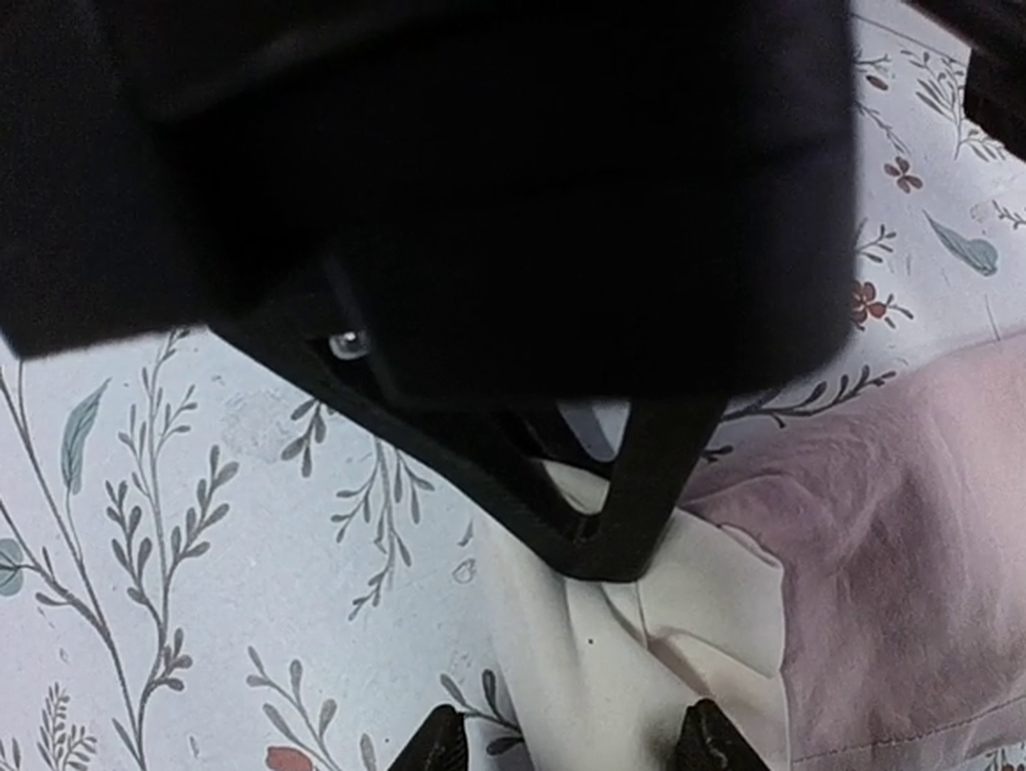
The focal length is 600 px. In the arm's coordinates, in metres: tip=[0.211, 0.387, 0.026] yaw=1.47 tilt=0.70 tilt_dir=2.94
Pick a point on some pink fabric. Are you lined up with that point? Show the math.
Pink fabric: at (942, 519)
Where the gripper would land if lowered straight down: (574, 727)
Offset right in the picture ≈ 0.079 m
Offset up in the picture ≈ 0.031 m
Picture right, in the arm's axes = (cos(yaw), sin(yaw)) = (cos(1.47), sin(1.47)) = (0.101, 0.995)
Picture up, in the arm's axes = (-sin(yaw), cos(yaw)) = (-0.995, 0.101)
Move = offset right · picture right + offset up · picture up = 0.079 · (0.101, 0.995) + 0.031 · (-0.995, 0.101) = (-0.023, 0.082) m
Goal = tip + move = (0.211, 0.387) + (-0.023, 0.082) = (0.188, 0.469) m
Length of the move = √((-0.023)² + 0.082²) = 0.085 m
Lined up (within 0.02 m)? 0.085 ≥ 0.02, so no
